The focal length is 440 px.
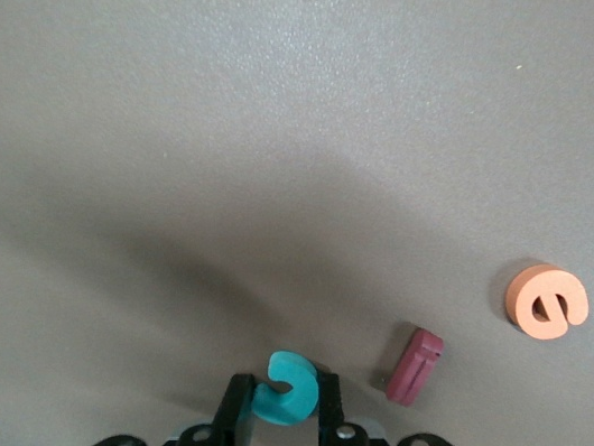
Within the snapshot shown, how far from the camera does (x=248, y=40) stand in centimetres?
13.4

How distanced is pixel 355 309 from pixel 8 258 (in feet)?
0.38

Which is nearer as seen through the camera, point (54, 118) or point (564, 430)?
point (54, 118)

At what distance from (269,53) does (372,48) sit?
3.2 cm

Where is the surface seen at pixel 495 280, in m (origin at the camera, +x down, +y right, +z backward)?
(0.020, 0.070, -0.149)

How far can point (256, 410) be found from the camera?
5.86 inches

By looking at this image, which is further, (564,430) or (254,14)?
(564,430)

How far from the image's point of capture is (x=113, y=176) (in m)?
0.14

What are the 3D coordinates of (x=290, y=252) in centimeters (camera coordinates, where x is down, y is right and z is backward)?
(1.0, -0.2, -14.5)

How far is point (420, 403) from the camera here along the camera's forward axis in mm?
156

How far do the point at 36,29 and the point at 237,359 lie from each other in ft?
0.40

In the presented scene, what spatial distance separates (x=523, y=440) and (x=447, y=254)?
8.2 centimetres

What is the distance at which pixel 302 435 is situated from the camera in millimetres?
157

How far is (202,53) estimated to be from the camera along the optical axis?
0.13 metres

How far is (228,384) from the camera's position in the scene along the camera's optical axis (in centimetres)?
15.3

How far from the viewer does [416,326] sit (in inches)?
5.95

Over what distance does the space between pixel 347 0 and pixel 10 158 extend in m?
0.12

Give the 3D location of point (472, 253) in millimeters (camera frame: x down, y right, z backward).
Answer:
(11, 60, -147)

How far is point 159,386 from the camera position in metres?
0.15

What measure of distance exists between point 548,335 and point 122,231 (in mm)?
148
